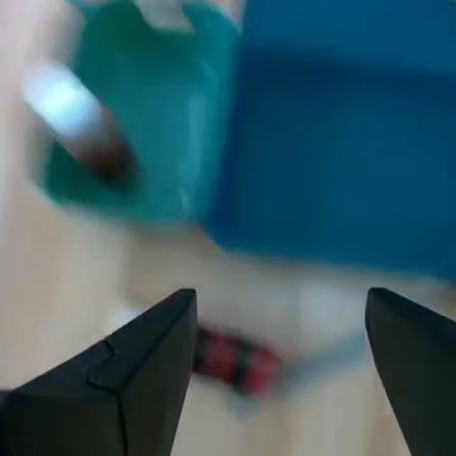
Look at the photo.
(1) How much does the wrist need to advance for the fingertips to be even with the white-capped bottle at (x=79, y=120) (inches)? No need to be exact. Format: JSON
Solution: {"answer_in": 5}
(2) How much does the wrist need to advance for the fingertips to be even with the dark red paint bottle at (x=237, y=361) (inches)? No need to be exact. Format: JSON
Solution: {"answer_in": 4}
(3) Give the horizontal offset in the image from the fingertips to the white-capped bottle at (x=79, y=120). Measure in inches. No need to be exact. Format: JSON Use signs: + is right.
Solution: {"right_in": -4}
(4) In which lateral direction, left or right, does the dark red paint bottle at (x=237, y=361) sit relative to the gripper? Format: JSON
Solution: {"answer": "left"}
